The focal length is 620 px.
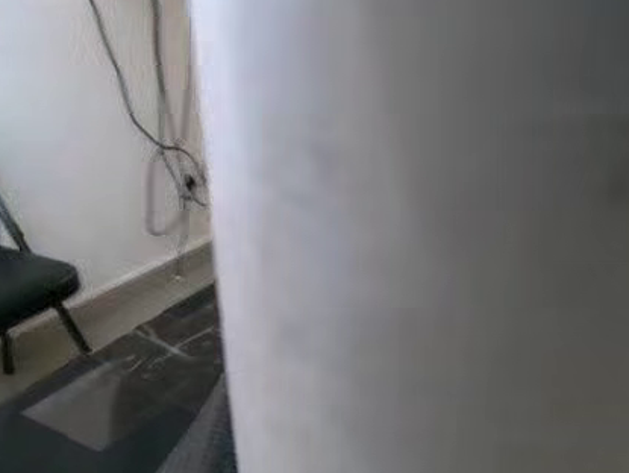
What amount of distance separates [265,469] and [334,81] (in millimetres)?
39

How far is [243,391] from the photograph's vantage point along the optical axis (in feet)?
0.201

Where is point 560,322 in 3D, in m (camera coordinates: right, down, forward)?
(0.020, 0.007, 0.048)

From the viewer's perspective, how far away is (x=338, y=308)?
0.171 ft

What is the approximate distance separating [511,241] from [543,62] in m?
0.013

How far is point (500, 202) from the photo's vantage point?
0.046 meters

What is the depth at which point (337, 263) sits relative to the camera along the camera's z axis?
51 millimetres

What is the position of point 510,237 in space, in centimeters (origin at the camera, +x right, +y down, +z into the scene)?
(1.5, 0.0, 4.7)

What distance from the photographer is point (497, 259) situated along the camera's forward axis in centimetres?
4.8

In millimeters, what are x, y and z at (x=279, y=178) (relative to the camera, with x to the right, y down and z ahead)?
(-3, -5, 52)

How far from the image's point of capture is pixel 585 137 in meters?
0.044

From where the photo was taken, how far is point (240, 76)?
5.2 centimetres

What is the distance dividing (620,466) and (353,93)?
0.132ft

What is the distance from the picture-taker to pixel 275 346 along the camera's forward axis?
0.057m

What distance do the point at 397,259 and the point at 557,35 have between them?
2.0 cm

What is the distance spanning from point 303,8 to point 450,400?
0.110 feet

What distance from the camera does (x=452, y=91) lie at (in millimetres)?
45
